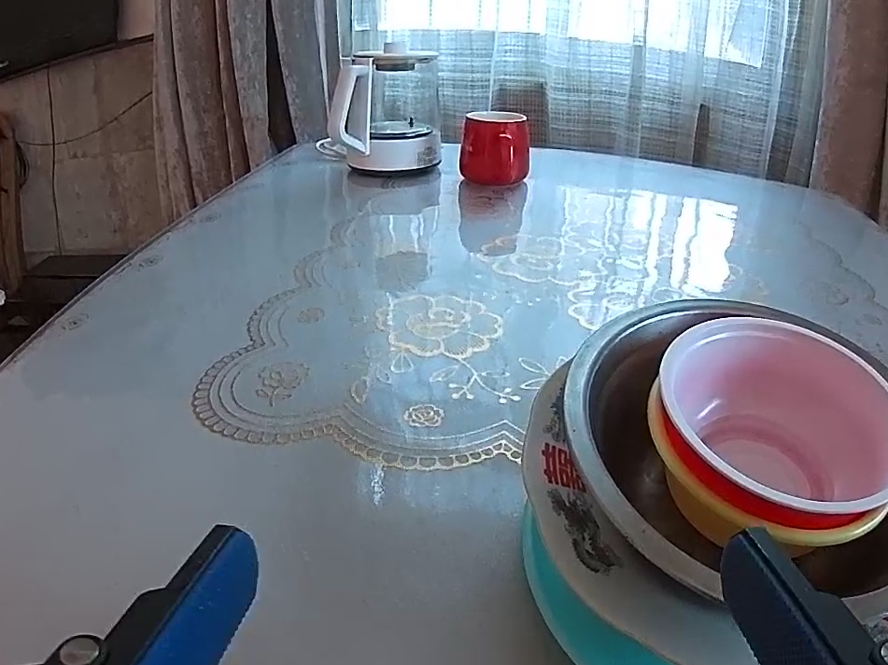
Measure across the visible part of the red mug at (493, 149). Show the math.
True size ≈ 8.8 cm
Opposite edges: (459, 149), (529, 149)
Size in pixels = 529 - 459 = 70 px
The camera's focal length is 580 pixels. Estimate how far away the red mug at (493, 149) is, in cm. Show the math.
Depth = focal length * true size / size in pixels = 580 * 8.8 / 70 = 72.9 cm
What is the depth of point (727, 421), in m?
0.254
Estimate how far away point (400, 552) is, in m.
0.239
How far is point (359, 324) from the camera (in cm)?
40.3
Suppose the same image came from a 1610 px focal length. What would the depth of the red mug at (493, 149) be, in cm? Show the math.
Depth = focal length * true size / size in pixels = 1610 * 8.8 / 70 = 202.4 cm
